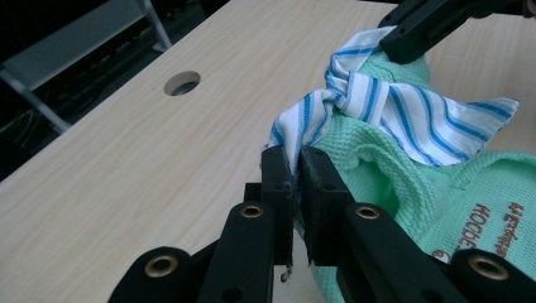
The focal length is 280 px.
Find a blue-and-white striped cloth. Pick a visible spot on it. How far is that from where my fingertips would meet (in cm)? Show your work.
Where the fingertips would meet: at (291, 169), depth ≈ 11.4 cm
Blue-and-white striped cloth: at (441, 129), depth ≈ 13.0 cm
Ahead = object depth - fingertip depth = 13.0 - 11.4 = 1.6 cm
Right of the fingertips ≈ 7.3 cm
Down from the fingertips ≈ -1.8 cm
Distance = √(ahead² + right² + down²) = √(1.6² + 7.3² + (-1.8)²) = 7.7 cm
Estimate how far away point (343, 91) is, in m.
0.117
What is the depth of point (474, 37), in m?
0.310
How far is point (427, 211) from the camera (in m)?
0.104
